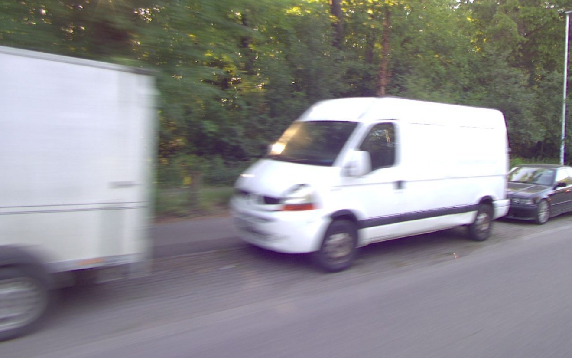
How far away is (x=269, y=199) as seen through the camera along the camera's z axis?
588 centimetres

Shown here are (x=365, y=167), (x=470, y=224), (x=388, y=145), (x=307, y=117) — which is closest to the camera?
(x=365, y=167)

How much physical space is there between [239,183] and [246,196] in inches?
14.8

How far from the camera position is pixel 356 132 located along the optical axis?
19.4 feet

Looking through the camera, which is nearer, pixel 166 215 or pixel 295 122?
pixel 295 122

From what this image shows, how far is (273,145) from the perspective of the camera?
23.9 feet

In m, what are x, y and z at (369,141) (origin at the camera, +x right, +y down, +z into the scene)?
(1.19, -0.52, 6.01)

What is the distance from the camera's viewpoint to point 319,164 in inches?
227

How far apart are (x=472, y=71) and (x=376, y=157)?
78.6ft

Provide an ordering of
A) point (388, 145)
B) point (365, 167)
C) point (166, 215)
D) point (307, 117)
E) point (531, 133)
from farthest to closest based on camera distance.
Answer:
point (531, 133) > point (166, 215) > point (307, 117) > point (388, 145) > point (365, 167)

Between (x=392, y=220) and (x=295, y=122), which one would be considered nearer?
(x=392, y=220)

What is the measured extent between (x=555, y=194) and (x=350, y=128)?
6.87 m

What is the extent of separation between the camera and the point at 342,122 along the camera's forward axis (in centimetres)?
619

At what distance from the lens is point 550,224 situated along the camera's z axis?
9407 millimetres

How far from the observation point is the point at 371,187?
6024mm

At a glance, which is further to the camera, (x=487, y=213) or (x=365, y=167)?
(x=487, y=213)

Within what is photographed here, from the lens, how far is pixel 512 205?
31.4 ft

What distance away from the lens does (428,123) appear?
22.0 feet

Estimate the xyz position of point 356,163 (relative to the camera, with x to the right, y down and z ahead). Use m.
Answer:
(1.14, -0.24, 6.81)

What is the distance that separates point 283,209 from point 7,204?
9.39 feet

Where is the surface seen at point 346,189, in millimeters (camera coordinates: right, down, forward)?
(827, 138, 5793)

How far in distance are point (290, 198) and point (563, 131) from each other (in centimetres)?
2073

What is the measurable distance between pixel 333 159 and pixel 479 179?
3328 mm
